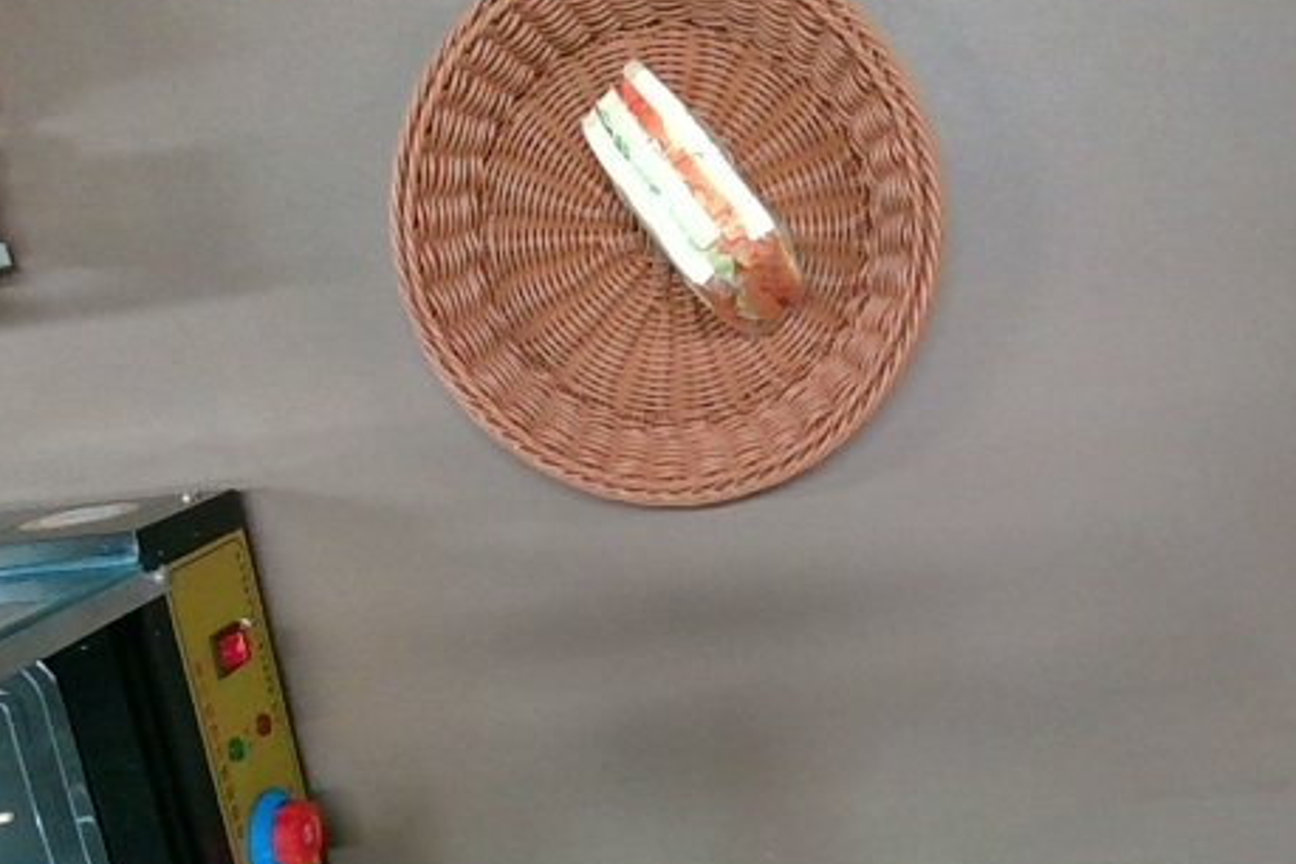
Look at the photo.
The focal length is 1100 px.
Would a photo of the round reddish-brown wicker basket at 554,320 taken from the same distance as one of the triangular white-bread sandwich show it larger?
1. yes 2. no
1. yes
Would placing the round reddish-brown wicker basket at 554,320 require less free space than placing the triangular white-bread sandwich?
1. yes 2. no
2. no
